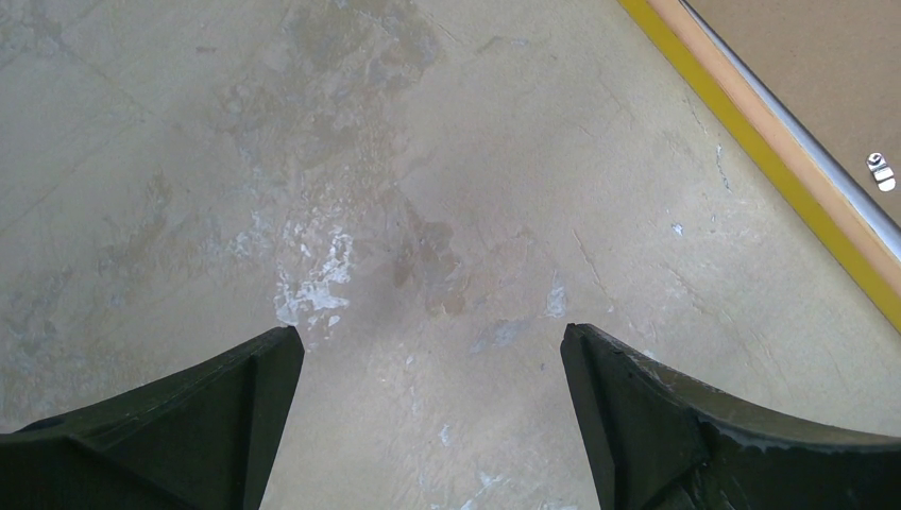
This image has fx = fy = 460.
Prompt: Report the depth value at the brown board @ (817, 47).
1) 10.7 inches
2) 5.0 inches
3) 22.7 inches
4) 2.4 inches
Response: 1) 10.7 inches

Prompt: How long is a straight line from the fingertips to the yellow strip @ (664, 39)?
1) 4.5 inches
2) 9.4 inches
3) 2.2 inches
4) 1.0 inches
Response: 2) 9.4 inches

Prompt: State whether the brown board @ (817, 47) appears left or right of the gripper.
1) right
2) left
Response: 1) right

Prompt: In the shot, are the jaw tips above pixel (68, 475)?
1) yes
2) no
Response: 1) yes

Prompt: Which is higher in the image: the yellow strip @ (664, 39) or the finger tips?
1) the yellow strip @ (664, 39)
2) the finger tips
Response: 1) the yellow strip @ (664, 39)

